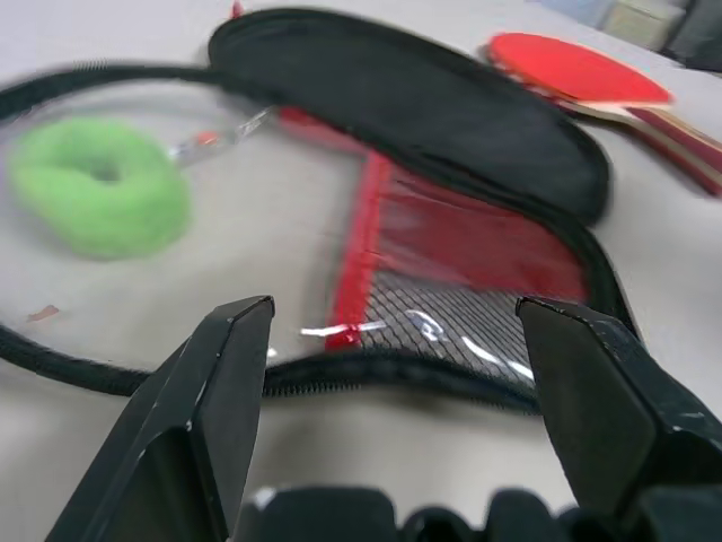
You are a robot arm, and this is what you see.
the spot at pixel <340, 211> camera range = 8 inches
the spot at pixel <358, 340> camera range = 5 inches
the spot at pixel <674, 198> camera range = 12 inches
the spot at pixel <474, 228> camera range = 8 inches
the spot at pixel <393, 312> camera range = 6 inches
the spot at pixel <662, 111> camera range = 15 inches
